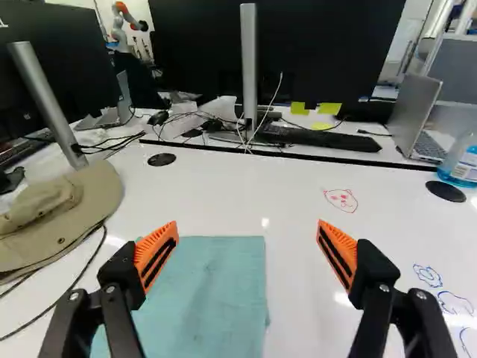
(1) Depth estimate for the keyboard at (272, 133), please. No need to be exact. Use a full sentence.
Solution: The distance between the camera and the keyboard at (272, 133) comes out to 66 centimetres.
(2) In this picture, how far from the camera is the green towel at (203, 309)? No need to be exact. Use a full sentence.
Solution: From the lens, the green towel at (203, 309) is about 24 centimetres away.
(3) need width of the small red drawing at (341, 199)
No need to be exact. Use a full sentence.
Solution: A gripper closing on the small red drawing at (341, 199) needs an opening of about 7 centimetres.
(4) Range to the small red drawing at (341, 199)? No need to be exact. Use a full sentence.
Solution: Looking through the camera, the small red drawing at (341, 199) is about 44 centimetres away.
